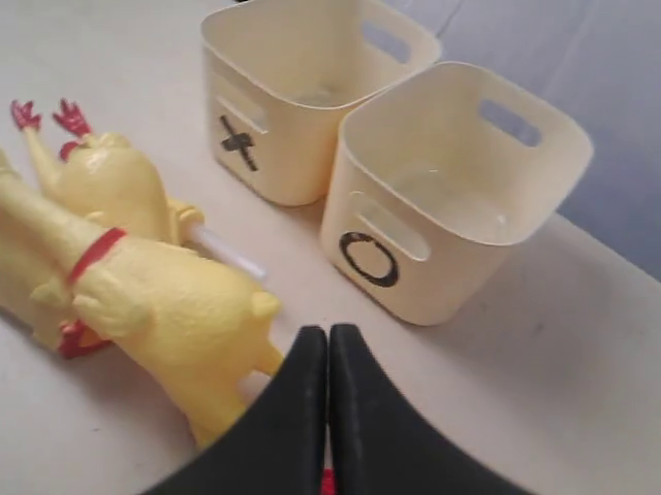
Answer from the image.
Which is the closer of the two, the white tube at (222, 251) or the chicken at (177, 310)?
chicken

Could you estimate how far the surface at (509, 460) is from the camera in millimetres? Digits only.
417

If I'm looking through this camera, how far away is the surface at (186, 302) in millimetres? Digits only.
295

Along the viewing direction, how far away is the surface at (595, 283) in millimetres? Digits only.
575

Could you check which is nearer to the camera, the surface at (79, 269) or the surface at (88, 213)?
surface at (79, 269)

